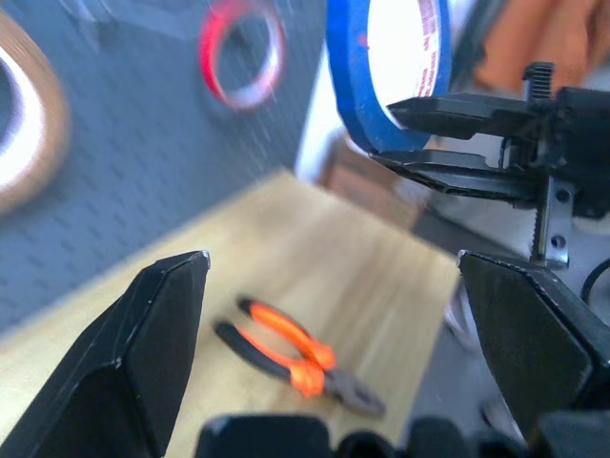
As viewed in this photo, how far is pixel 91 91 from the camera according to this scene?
260 millimetres

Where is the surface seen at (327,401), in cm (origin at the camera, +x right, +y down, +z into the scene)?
(2.0, 14.3, 31.6)

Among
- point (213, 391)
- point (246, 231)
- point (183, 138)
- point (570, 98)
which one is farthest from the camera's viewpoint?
point (246, 231)

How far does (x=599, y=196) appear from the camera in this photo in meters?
0.18

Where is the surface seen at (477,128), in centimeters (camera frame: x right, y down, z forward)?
(9.1, -5.4, 19.6)

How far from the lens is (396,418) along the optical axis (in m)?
0.32

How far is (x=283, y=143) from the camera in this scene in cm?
56.5

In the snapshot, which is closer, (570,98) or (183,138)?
(570,98)

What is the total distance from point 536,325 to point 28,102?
0.26 meters

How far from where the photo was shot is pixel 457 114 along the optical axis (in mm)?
190

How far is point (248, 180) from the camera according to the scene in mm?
521

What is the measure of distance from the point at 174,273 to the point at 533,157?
18.2 centimetres

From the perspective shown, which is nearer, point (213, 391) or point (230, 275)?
point (213, 391)

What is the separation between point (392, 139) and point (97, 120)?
215mm

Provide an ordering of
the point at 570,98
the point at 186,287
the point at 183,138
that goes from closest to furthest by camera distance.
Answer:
the point at 186,287 < the point at 570,98 < the point at 183,138

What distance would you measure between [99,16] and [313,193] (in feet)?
1.25

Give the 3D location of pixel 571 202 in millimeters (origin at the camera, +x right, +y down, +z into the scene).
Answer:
(124, -13, 172)

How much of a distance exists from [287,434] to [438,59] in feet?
0.83

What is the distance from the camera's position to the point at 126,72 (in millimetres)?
278

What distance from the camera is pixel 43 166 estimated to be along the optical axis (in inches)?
9.42

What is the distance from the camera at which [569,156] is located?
17.1cm

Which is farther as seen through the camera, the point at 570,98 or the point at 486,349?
the point at 570,98

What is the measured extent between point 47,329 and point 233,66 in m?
0.29
